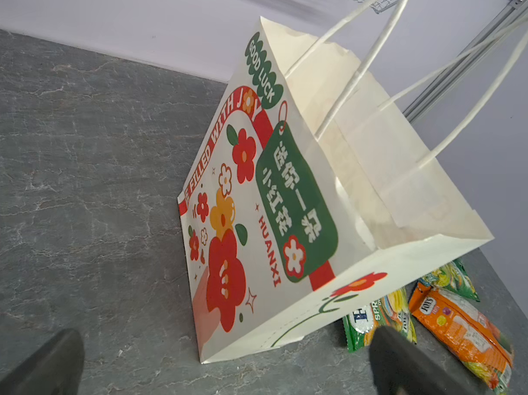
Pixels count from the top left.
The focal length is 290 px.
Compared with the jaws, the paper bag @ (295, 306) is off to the right.
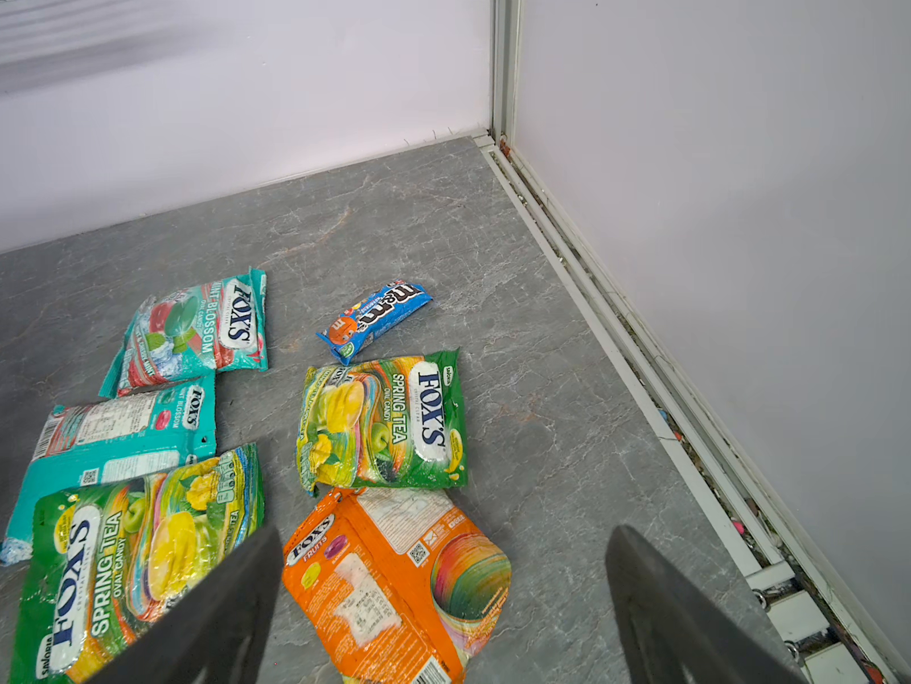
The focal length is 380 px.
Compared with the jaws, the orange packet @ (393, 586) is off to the left.
